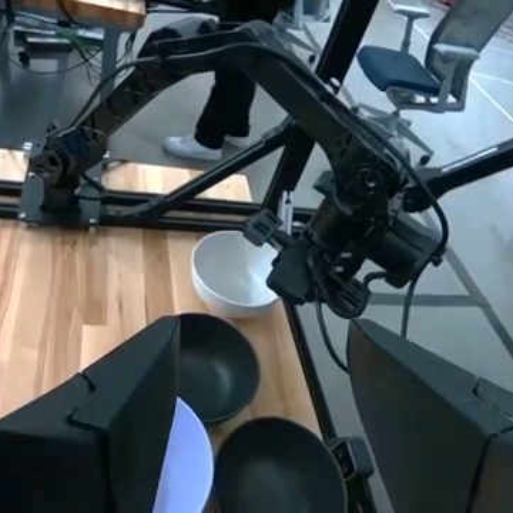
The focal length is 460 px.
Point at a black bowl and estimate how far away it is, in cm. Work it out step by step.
Position in the image: (218, 361)
Edges: (219, 318), (219, 422)
Size in the image = 422 − 318 = 104 px
Real size ≈ 13.4 cm
Depth = focal length × real size ÷ size in the image = 460 × 13.4 ÷ 104 = 59.3 cm
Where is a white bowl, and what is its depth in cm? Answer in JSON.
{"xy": [231, 264], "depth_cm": 74.5}
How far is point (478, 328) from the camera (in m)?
2.17
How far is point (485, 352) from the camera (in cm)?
206.3
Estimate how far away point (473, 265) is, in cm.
252.4
